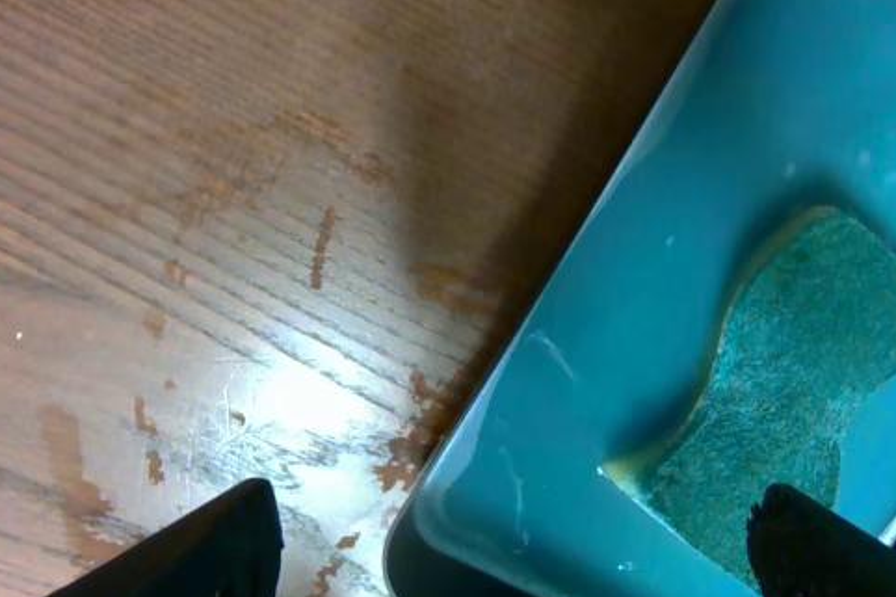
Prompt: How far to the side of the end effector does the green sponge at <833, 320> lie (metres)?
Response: 0.101 m right

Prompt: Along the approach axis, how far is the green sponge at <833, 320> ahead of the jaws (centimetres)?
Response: 9.8 cm

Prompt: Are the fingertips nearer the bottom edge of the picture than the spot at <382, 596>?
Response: no

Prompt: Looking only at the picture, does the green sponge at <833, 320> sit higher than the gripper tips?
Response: yes

